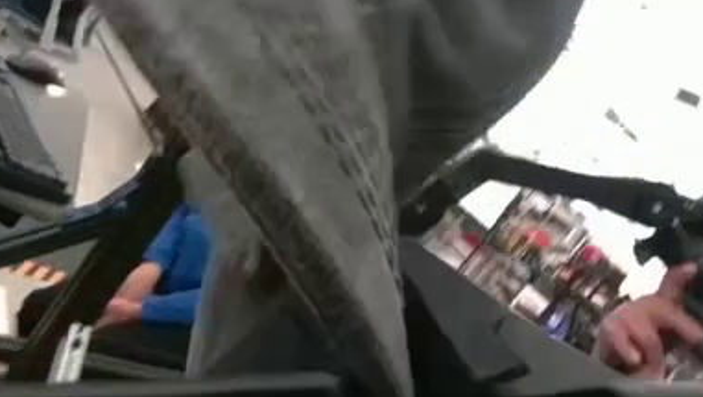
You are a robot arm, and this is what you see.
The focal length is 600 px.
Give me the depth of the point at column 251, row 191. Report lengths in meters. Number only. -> 0.070
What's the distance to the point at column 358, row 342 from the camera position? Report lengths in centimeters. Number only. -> 7.0
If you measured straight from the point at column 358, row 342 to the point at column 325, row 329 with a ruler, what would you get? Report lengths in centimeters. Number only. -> 0.4
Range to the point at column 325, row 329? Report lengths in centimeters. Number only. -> 7.1
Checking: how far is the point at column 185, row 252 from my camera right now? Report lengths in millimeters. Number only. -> 1327
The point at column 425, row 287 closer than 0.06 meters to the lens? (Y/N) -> N
